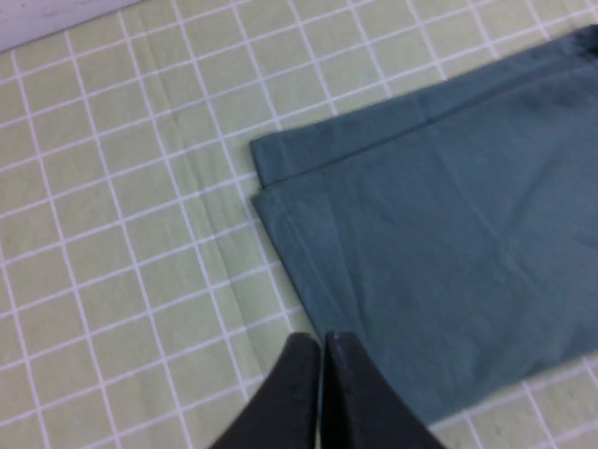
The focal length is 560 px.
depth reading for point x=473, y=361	41.3 centimetres
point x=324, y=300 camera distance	43.4 centimetres
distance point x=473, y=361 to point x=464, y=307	4.0 centimetres
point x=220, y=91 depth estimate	49.8 centimetres
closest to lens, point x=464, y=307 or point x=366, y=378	point x=366, y=378
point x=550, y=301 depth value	41.0 centimetres
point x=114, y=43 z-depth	51.9 centimetres
